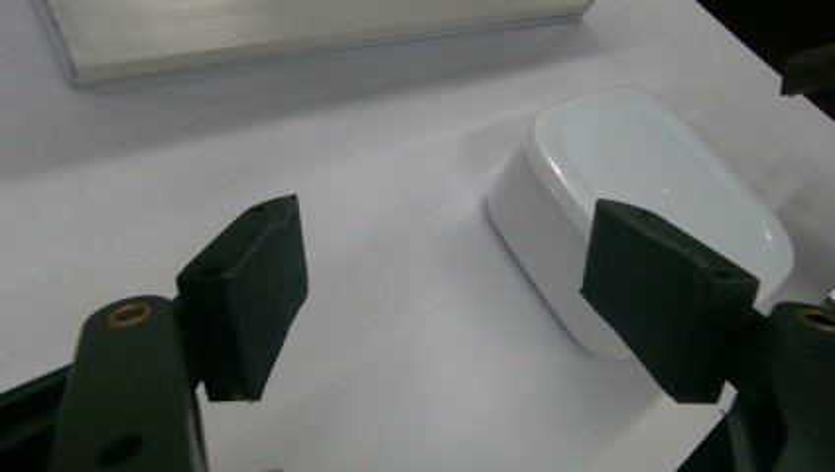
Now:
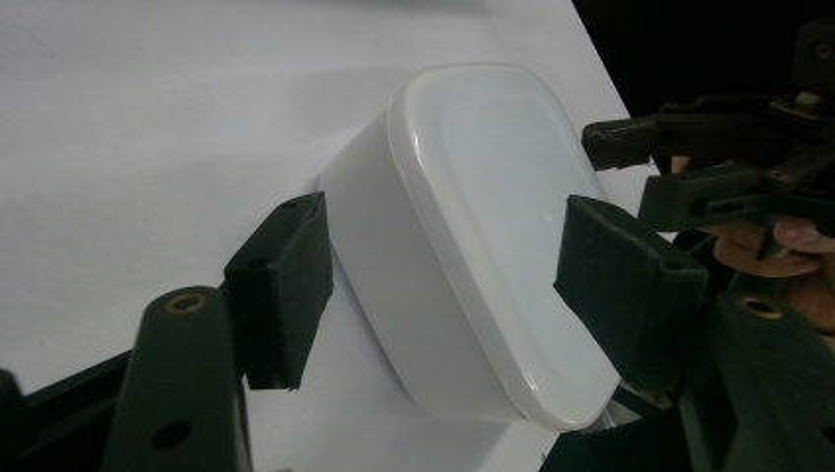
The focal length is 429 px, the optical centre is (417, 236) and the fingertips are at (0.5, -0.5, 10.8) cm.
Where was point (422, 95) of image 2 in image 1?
[545, 124]
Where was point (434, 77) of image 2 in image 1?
[555, 110]
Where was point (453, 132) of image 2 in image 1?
[574, 144]
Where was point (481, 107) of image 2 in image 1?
[595, 122]
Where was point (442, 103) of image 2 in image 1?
[562, 126]
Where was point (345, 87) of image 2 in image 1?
[496, 135]
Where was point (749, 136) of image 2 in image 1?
out of view
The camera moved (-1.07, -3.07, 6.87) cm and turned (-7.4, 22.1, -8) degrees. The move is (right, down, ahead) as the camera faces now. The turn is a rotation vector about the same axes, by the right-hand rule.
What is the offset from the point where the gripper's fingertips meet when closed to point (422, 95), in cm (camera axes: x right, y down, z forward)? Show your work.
Match in image 1: (545, 124)
Lens distortion: small
Without the rotation = (545, 124) rotated by (7.4, -22.1, 8) degrees = (396, 76)
Parallax in x = 396 − 422 = -26 px
Pixels from centre = 396 − 417 = -21 px
Depth = (focal length × move right − pixels from centre × move ahead) / parallax = (429 × (-1.07) − (-21) × 6.87) / (-26) = (-459.03 − (-144.27)) / (-26) = -314.76 / (-26) = 12.1 cm
Right of the camera = (x − centre x) × depth / focal length = (422 − 417) × 12.1 / 429 = 0.1 cm
Down from the camera = (y − centre y) × depth / focal length = (95 − 236) × 12.1 / 429 = -4.0 cm
Offset = (right, down, depth) − fingertips = (0.1, -4.0, 12.1) − (0.5, -0.5, 10.8) = (-0.4, -3.5, 1.3) cm
Would the fingertips close on that exact spot? no
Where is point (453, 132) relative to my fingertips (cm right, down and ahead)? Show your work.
Match in image 1: (574, 144)
Lens distortion: small
Without the rotation = (574, 144) rotated by (7.4, -22.1, 8) degrees = (419, 103)
Parallax in x = 419 − 453 = -34 px
Pixels from centre = 419 − 417 = 2 px
Depth = (focal length × move right − pixels from centre × move ahead) / parallax = (429 × (-1.07) − 2 × 6.87) / (-34) = (-459.03 − 13.74) / (-34) = -472.77 / (-34) = 13.9 cm
Right of the camera = (x − centre x) × depth / focal length = (453 − 417) × 13.9 / 429 = 1.2 cm
Down from the camera = (y − centre y) × depth / focal length = (132 − 236) × 13.9 / 429 = -3.4 cm
Offset = (right, down, depth) − fingertips = (1.2, -3.4, 13.9) − (0.5, -0.5, 10.8) = (0.7, -2.9, 3.1) cm
Would the fingertips close on that exact spot? no
